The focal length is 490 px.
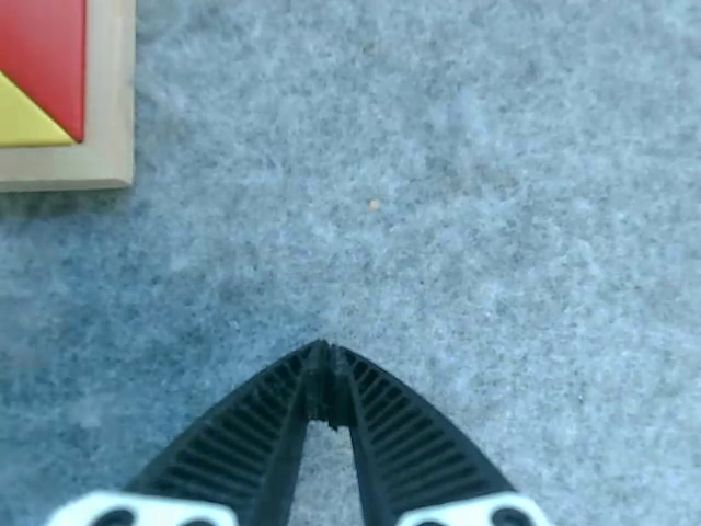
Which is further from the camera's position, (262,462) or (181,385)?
(181,385)

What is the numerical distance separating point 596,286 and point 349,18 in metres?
0.105

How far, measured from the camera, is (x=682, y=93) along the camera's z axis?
147 mm

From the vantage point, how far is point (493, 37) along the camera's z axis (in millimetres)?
146

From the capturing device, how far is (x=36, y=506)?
12.5 cm

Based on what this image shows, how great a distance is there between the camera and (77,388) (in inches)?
5.08

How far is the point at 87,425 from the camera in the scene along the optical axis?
128mm

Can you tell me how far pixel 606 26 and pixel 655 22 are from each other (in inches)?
0.63

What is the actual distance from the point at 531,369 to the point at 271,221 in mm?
83

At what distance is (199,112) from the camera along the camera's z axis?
139mm

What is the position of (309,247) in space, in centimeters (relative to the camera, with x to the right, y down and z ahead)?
(-1.5, -0.5, 13.7)

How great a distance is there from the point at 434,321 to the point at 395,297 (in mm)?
12

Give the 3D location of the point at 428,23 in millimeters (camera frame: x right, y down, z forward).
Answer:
(19, -70, 146)

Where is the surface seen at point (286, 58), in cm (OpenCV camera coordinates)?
(-2.2, -5.9, 14.3)

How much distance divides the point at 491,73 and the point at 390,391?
0.318ft

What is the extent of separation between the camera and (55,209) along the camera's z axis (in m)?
0.135

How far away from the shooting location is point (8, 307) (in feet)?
0.429

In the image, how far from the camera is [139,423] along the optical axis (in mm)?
129

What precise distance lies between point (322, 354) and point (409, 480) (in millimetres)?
43

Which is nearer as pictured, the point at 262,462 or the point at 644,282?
the point at 262,462
